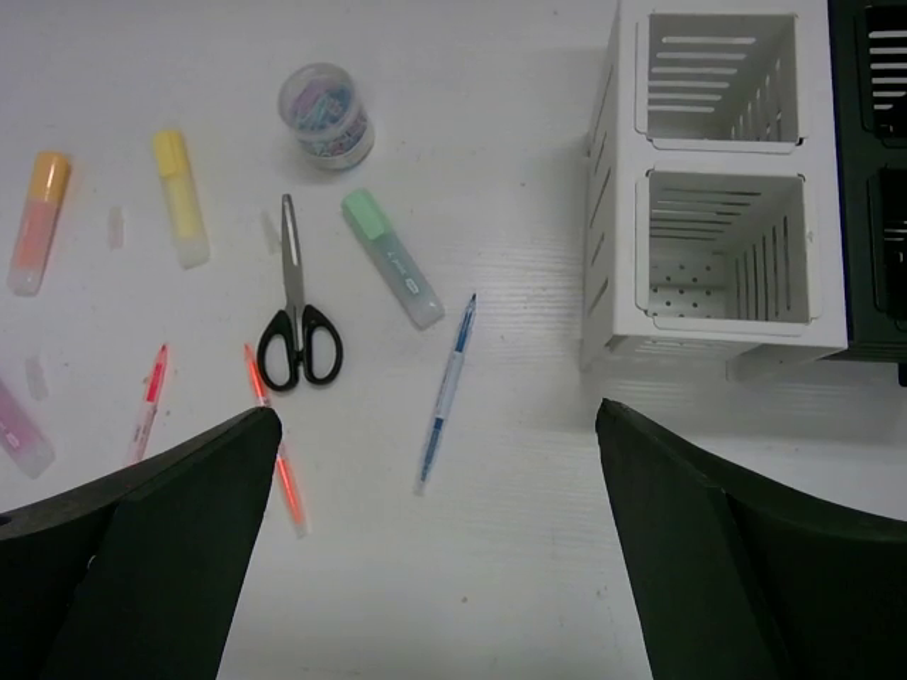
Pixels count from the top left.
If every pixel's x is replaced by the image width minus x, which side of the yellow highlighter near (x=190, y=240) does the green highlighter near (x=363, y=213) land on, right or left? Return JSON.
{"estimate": "left"}
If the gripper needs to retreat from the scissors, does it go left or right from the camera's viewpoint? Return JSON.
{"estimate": "right"}
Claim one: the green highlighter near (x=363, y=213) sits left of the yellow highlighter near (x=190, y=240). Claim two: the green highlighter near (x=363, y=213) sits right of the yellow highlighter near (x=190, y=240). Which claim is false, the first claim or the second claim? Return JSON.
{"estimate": "the first claim"}
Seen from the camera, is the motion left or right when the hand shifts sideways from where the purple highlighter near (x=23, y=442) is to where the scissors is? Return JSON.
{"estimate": "right"}
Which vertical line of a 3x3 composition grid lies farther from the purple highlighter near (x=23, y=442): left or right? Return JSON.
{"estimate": "right"}
